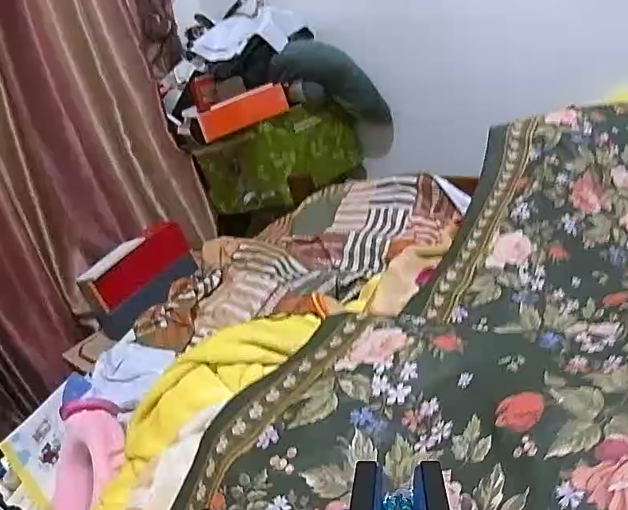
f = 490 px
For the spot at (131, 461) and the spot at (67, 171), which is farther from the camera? spot at (67, 171)
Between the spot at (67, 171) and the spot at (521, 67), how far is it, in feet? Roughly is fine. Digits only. 5
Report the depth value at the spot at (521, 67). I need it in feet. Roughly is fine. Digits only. 4
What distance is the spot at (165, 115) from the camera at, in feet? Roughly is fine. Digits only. 6
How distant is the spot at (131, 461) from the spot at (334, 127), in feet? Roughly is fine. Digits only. 5
